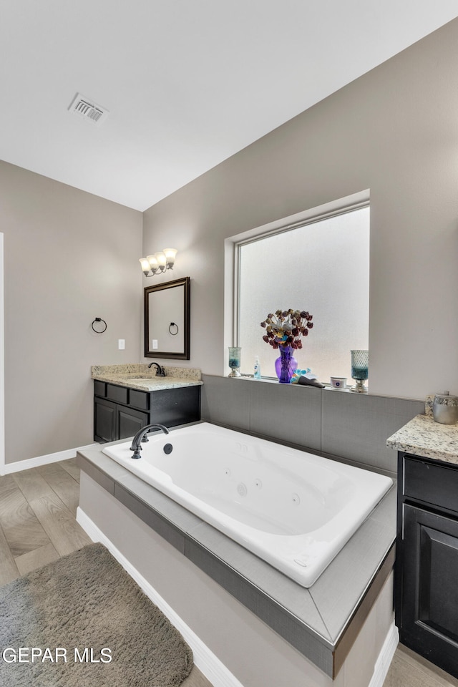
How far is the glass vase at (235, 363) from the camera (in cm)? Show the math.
Edges: (234, 346), (234, 377)
True size ≈ 26.0 cm
Size in the image = 377 - 346 = 31 px
Focal length ≈ 310 px
Distance = focal length * true size / size in the image = 310 * 26.0 / 31 = 260.0 cm
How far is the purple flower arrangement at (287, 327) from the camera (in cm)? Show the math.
Edges: (260, 325), (313, 325)
True size ≈ 37.6 cm
Size in the image = 313 - 260 = 53 px
Distance = focal length * true size / size in the image = 310 * 37.6 / 53 = 219.9 cm
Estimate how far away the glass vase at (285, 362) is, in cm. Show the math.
Edges: (287, 346), (284, 383)
True size ≈ 26.4 cm
Size in the image = sqrt((287 - 284)^2 + (383 - 346)^2) = 37 px
Distance = focal length * true size / size in the image = 310 * 26.4 / 37 = 221.2 cm
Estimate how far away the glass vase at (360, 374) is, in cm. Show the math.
Edges: (359, 350), (359, 393)
True size ≈ 25.8 cm
Size in the image = 393 - 350 = 43 px
Distance = focal length * true size / size in the image = 310 * 25.8 / 43 = 186.0 cm
